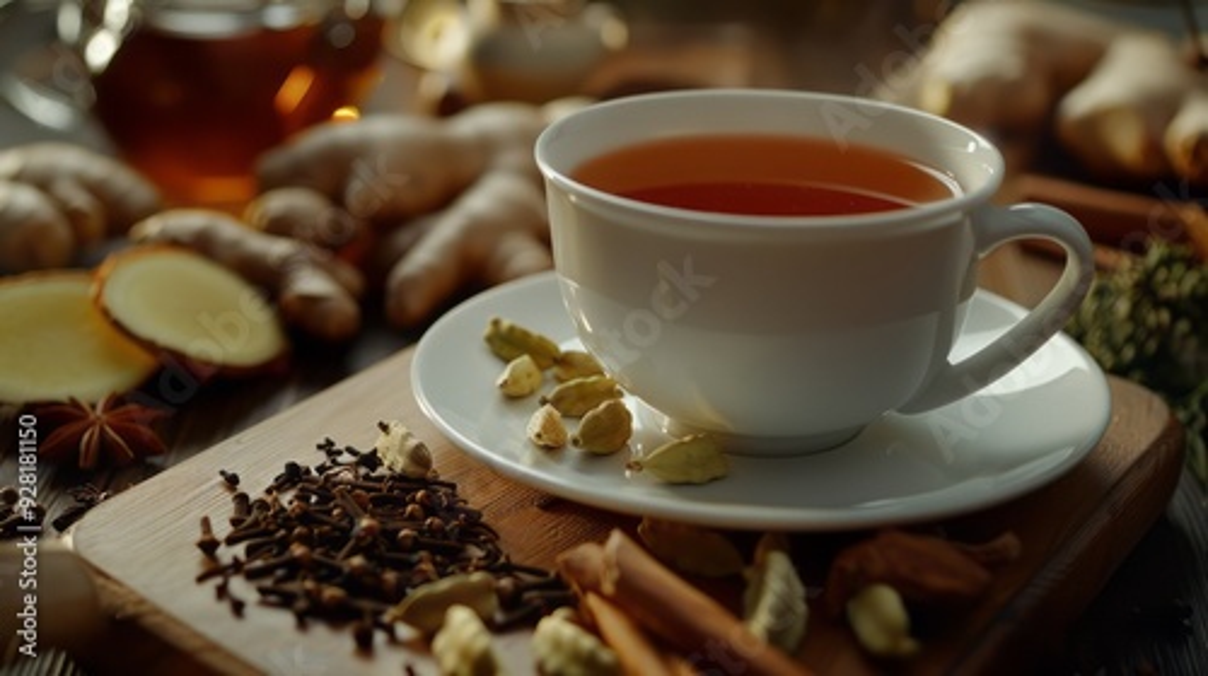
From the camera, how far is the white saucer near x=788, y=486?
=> 42.8 centimeters
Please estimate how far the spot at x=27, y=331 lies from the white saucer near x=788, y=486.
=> 20.3 centimeters
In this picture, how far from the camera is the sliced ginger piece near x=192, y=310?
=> 54.0 centimeters
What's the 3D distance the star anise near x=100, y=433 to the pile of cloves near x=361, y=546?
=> 9.8 centimeters
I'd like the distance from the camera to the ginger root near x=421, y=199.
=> 63.6 centimeters
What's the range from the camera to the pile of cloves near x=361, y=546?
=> 42.2 centimeters
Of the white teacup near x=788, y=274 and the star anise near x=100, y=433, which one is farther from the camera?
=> the star anise
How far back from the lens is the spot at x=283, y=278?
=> 57.5 centimeters
